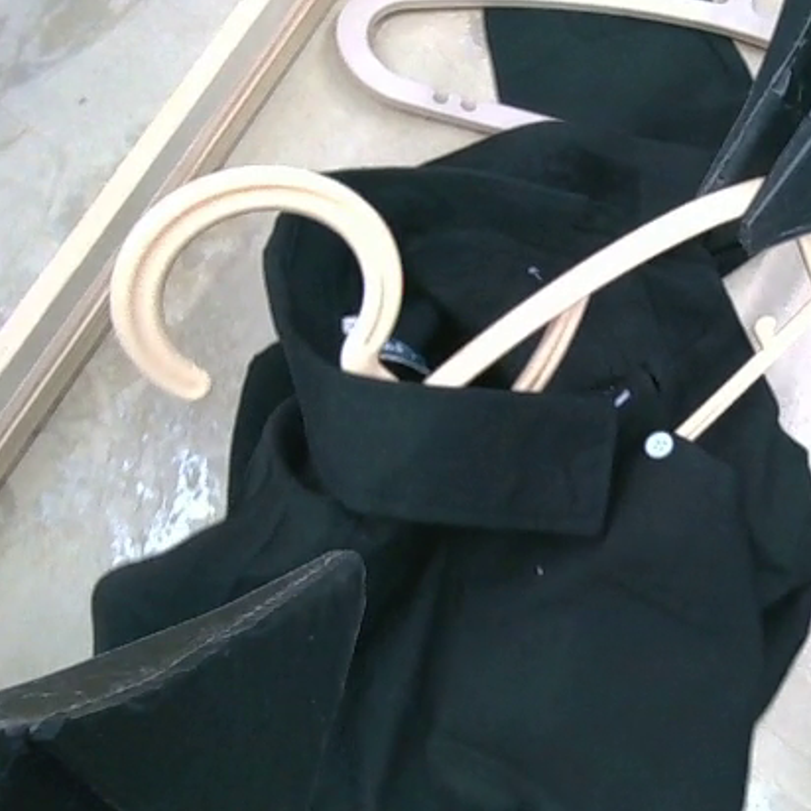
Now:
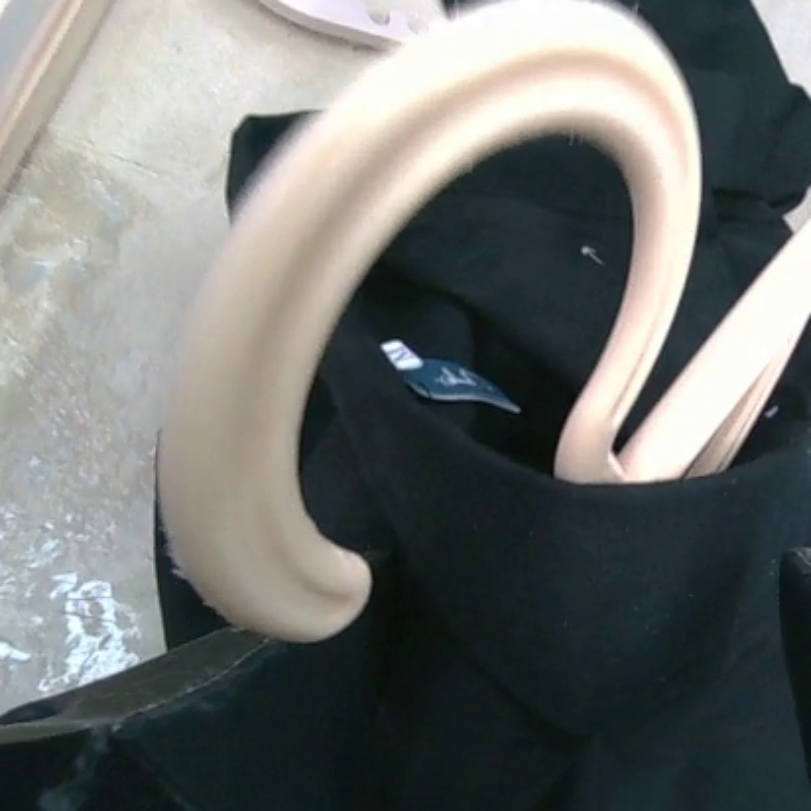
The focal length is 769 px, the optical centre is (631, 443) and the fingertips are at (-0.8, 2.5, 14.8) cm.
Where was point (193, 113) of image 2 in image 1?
[311, 159]
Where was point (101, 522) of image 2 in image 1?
[208, 419]
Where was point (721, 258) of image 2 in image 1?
[639, 283]
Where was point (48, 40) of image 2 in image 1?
[228, 114]
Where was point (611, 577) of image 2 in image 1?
[371, 421]
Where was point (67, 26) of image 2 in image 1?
[241, 104]
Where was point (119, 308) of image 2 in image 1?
[244, 283]
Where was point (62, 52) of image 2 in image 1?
[236, 119]
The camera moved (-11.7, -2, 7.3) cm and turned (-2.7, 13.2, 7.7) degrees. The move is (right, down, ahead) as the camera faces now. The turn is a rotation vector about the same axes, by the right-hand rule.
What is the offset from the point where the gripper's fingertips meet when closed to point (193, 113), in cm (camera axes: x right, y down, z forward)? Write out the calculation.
Same point in image 1: (311, 159)
Lens distortion: small
Corrected for the turn = (311, 159) rotated by (2.7, -13.2, -7.7) degrees = (21, 138)
Shift in x = 21 - 193 = -172 px
Pixels from centre = 21 - 631 = -610 px
Depth = (focal length * move right - pixels from centre * move ahead) / shift = (769 * (-11.7) - (-610) * 7.3) / (-172) = (-8997.3 - (-4453)) / (-172) = -4544.3 / (-172) = 26.4 cm
Right of the camera: about -15.2 cm
Down from the camera: about -11.6 cm
From the fingertips = (right, down, depth) - fingertips = (-15.2, -11.6, 26.4) - (-0.8, 2.5, 14.8) = (-14.4, -14.1, 11.6) cm
Is that point where the fingertips would close? no
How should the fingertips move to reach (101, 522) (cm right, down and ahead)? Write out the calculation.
Same point in image 1: (208, 419)
Lens distortion: small
Corrected for the turn = (208, 419) rotated by (2.7, -13.2, -7.7) degrees = (-64, 456)
Shift in x = -64 - 101 = -165 px
Pixels from centre = -64 - 631 = -695 px
Depth = (focal length * move right - pixels from centre * move ahead) / shift = (769 * (-11.7) - (-695) * 7.3) / (-165) = (-8997.3 - (-5073.5)) / (-165) = -3923.8 / (-165) = 23.8 cm
Right of the camera: about -16.7 cm
Down from the camera: about 2.5 cm
From the fingertips = (right, down, depth) - fingertips = (-16.7, 2.5, 23.8) - (-0.8, 2.5, 14.8) = (-15.9, 0.0, 9.0) cm
Is that point where the fingertips would close? no
